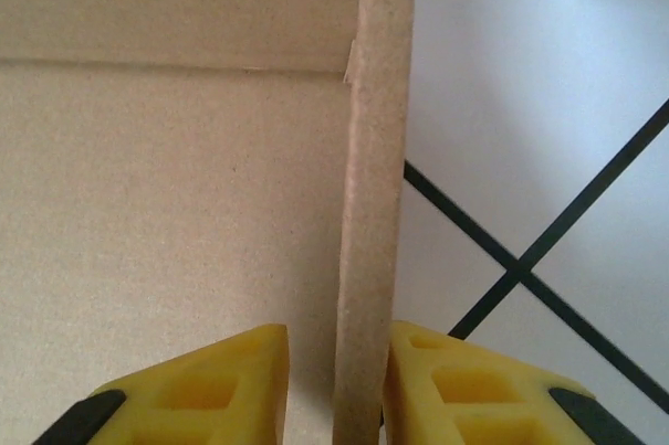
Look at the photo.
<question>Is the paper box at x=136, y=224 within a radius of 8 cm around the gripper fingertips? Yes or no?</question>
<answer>yes</answer>
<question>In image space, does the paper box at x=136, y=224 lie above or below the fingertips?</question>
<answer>above</answer>
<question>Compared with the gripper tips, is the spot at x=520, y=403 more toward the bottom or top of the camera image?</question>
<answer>bottom</answer>
